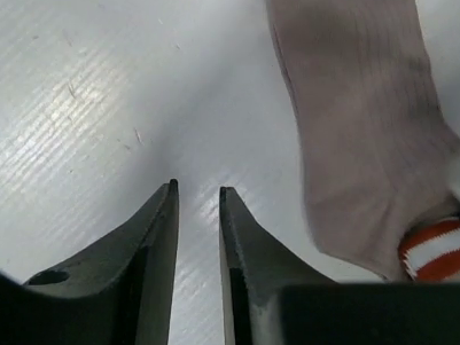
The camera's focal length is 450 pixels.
Reading the picture upward from its lower edge, which comes last, the striped cuff seen at (x=441, y=252) or the grey-brown ribbed fabric sock seen at (x=380, y=144)?
The grey-brown ribbed fabric sock.
If you swept your eyes down from the top edge of the picture, which of the striped cuff seen at (x=441, y=252) or the grey-brown ribbed fabric sock seen at (x=380, y=144) would you come to first?
The grey-brown ribbed fabric sock.
Once the photo is flipped top to bottom, which side of the frame holds the grey-brown ribbed fabric sock seen at (x=380, y=144), right or left?
Right.
